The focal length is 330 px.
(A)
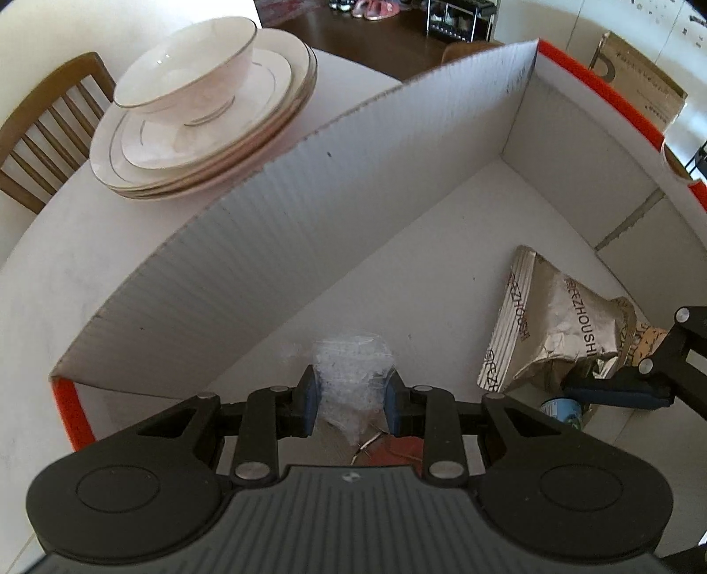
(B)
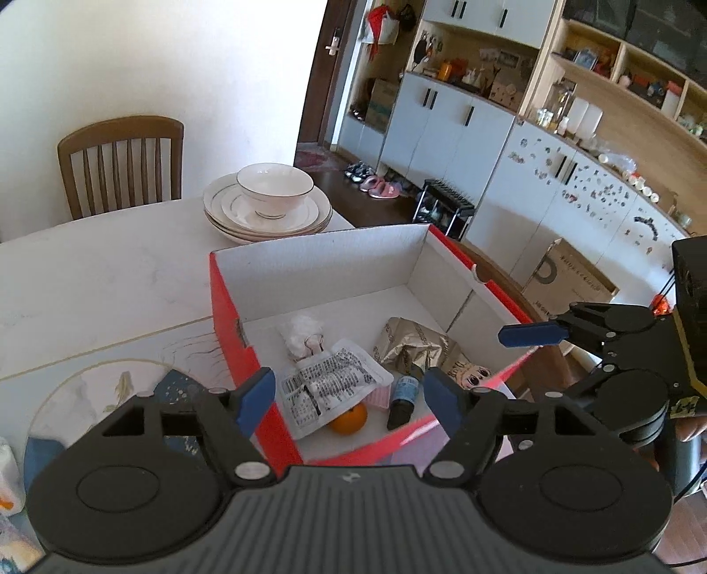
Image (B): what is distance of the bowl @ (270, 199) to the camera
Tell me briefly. 412 mm.
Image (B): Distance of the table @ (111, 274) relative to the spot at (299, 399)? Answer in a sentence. The distance is about 313 mm.
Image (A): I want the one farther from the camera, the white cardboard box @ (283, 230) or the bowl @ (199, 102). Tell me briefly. Looks like the bowl.
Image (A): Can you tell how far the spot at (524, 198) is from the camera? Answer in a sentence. It's 180 mm away.
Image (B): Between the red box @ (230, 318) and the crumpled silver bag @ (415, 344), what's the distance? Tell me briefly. Around 195 mm, point to point.
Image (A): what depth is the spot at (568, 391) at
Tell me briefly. Estimated at 126 mm.
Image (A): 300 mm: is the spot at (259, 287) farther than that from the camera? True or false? False.
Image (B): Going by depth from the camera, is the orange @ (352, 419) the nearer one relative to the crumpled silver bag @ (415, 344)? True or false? True.
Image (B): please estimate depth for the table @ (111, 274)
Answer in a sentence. It's 349 mm away.
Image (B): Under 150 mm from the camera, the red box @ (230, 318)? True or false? False.
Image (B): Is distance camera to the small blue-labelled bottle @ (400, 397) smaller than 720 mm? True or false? True.
